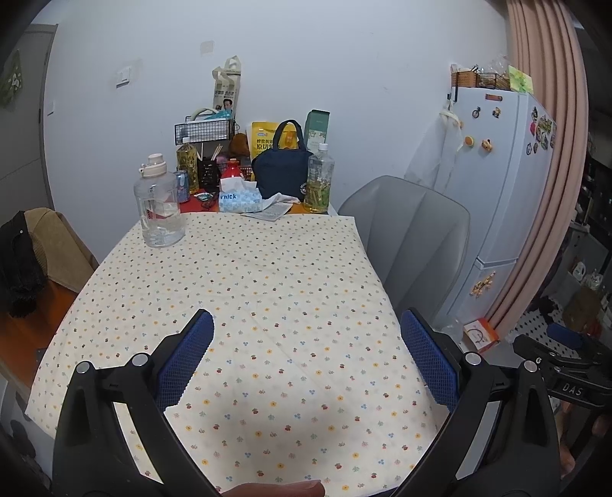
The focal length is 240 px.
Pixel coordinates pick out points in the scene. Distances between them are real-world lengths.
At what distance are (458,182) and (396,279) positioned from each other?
2.393 feet

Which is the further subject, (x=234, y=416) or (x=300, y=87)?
(x=300, y=87)

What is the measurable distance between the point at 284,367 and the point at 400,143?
47.75 inches

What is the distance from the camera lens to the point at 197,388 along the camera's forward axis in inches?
9.81

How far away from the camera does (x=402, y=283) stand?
0.722 meters

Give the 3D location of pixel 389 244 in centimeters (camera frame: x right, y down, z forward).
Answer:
(28.4, -0.1, 76.9)

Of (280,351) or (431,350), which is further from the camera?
(280,351)

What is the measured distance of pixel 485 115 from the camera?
755mm

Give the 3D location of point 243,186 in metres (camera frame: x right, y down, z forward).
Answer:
(-0.199, -0.185, 0.717)

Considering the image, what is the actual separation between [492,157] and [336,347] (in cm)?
108.4

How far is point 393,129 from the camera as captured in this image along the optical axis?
106.9 cm

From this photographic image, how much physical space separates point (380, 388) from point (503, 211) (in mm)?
977

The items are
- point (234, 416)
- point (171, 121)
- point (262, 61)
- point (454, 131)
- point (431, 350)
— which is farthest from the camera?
point (454, 131)

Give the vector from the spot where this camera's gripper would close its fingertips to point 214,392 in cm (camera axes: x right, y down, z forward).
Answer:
(-12.1, 16.2, 11.9)

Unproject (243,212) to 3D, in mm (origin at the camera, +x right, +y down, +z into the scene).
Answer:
(-194, -100, 708)

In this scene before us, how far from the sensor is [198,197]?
82.8 centimetres

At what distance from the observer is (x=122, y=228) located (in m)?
1.102

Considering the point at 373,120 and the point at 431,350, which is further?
the point at 373,120

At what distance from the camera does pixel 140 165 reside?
37.78 inches

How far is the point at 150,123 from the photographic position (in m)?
0.868

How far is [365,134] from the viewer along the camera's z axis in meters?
1.076

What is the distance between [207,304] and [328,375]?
0.240m

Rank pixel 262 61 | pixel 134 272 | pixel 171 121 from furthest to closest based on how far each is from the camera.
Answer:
1. pixel 171 121
2. pixel 262 61
3. pixel 134 272

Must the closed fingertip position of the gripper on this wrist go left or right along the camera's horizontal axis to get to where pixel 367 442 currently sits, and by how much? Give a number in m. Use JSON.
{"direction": "right", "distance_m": 0.076}

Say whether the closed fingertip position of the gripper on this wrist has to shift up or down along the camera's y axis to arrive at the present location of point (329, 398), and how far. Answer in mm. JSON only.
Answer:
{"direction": "down", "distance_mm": 170}

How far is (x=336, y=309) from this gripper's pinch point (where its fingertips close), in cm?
30.1

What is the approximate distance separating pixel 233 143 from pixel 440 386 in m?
1.085
